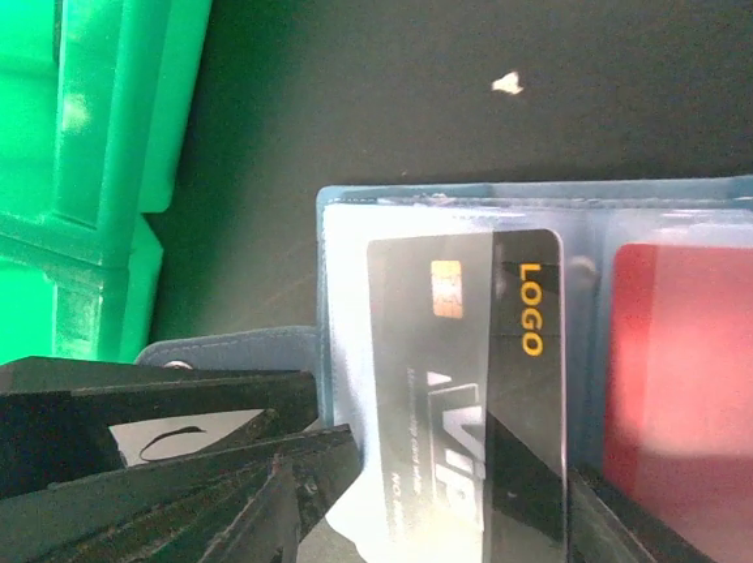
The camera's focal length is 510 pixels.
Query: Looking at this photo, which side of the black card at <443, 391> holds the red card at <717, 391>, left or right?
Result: right
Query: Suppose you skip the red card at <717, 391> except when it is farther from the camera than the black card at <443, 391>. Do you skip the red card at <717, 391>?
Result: yes
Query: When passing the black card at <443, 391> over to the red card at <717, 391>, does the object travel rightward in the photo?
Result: yes
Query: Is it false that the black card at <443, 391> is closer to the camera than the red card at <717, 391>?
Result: yes
